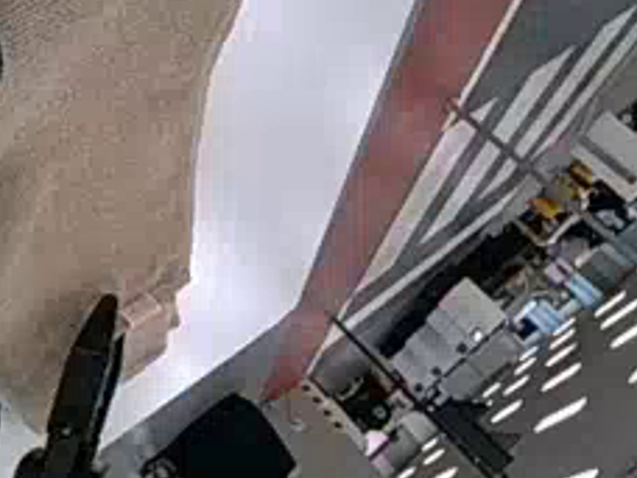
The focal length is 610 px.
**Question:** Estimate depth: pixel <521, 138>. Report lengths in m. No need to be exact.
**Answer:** 5.5

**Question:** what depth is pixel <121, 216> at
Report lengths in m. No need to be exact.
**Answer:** 0.4

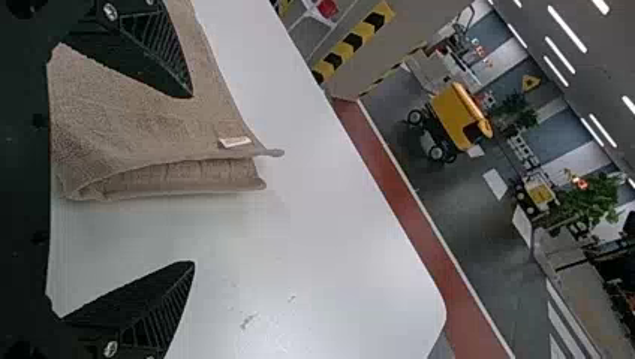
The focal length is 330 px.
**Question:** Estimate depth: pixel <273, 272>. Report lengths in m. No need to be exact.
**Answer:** 0.3

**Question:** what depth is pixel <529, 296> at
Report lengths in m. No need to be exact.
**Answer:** 3.9

